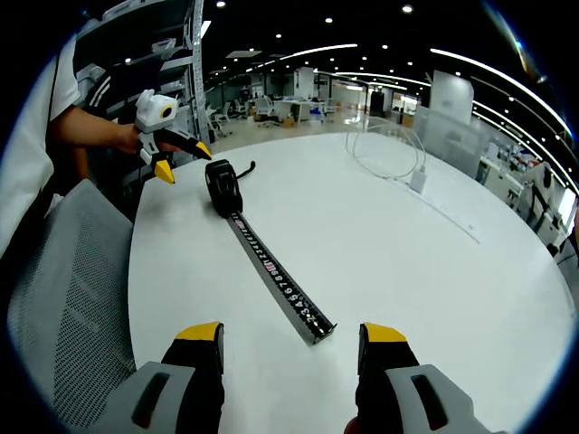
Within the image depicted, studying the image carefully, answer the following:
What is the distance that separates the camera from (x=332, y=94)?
4.502 m

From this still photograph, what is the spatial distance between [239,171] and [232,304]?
34.7 centimetres

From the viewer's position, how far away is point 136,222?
0.302 metres

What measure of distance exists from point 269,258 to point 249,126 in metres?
4.628

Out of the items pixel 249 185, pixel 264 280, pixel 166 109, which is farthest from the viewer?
pixel 249 185

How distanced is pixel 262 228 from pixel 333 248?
4.27 inches

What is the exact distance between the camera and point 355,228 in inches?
11.34

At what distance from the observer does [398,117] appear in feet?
14.367

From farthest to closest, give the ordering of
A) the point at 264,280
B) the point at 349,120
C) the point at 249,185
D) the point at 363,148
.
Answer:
the point at 349,120 → the point at 363,148 → the point at 249,185 → the point at 264,280

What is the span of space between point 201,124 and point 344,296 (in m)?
1.109

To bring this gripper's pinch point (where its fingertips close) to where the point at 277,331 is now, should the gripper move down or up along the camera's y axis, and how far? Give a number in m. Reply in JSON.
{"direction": "down", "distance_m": 0.040}

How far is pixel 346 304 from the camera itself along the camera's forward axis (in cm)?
19.3

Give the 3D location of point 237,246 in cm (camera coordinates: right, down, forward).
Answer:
(-7.7, 2.4, 25.9)

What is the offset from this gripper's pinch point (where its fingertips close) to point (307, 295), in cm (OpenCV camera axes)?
(1.2, 1.1, 7.7)

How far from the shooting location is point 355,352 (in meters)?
0.151

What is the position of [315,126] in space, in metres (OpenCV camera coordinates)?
(0.497, -2.293, 3.800)

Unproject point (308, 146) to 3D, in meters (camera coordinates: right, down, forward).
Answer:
(0.051, -0.279, 0.597)

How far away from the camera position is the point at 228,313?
0.600 ft

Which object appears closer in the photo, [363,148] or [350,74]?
[363,148]

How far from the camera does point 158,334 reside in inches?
5.95

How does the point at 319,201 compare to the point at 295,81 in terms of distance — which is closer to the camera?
the point at 319,201

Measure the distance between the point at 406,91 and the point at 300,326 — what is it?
6.555m

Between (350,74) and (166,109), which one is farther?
(350,74)

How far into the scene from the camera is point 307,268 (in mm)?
231

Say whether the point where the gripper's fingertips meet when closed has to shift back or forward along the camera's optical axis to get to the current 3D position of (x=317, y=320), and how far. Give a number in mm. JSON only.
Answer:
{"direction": "forward", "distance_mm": 42}

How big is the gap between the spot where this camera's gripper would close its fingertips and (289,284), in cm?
7.9

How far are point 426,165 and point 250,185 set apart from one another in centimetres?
62.2
